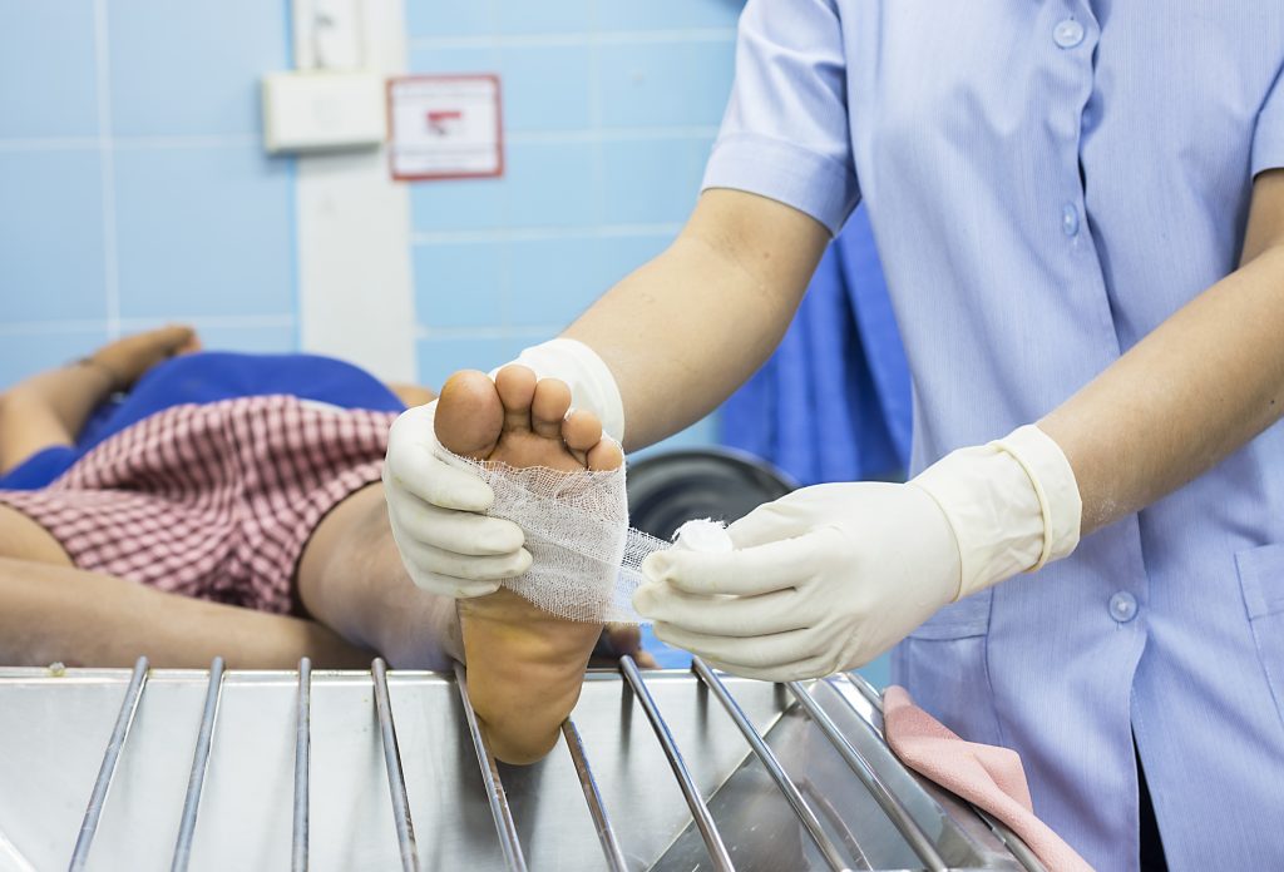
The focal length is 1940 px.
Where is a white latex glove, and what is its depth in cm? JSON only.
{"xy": [864, 560], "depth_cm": 89.1}
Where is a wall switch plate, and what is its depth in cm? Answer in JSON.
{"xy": [324, 112], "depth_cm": 200.3}
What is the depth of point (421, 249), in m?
2.078
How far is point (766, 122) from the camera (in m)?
1.121
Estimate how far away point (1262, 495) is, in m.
0.998
